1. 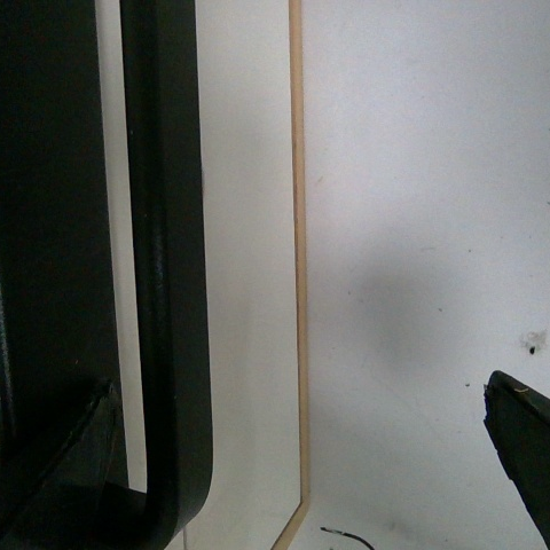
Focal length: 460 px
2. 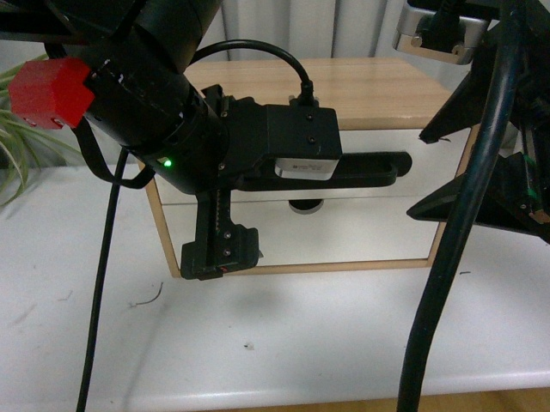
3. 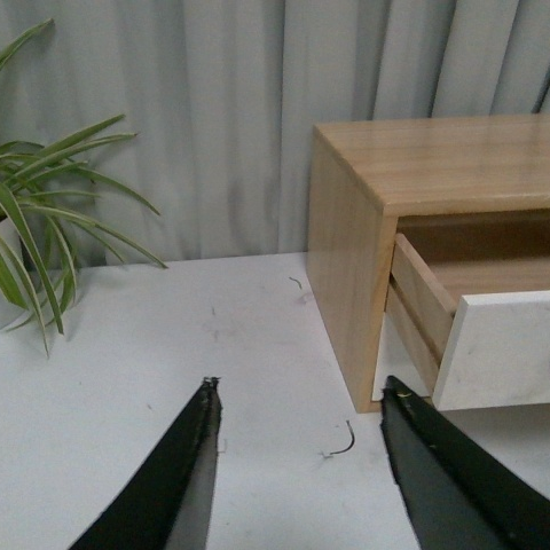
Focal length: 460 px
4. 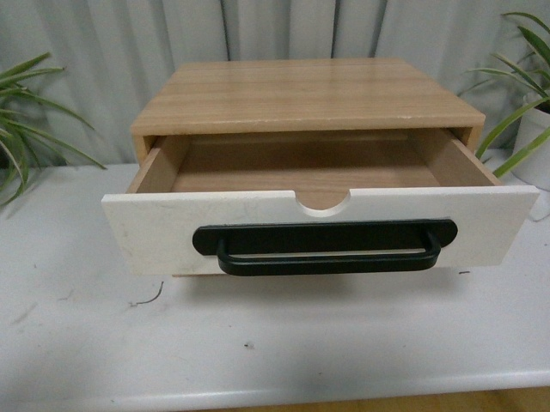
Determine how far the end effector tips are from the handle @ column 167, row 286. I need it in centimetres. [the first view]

~3.6 centimetres

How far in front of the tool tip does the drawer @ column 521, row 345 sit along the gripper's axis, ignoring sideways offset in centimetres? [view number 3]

~11.8 centimetres

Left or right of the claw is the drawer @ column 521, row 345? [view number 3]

right

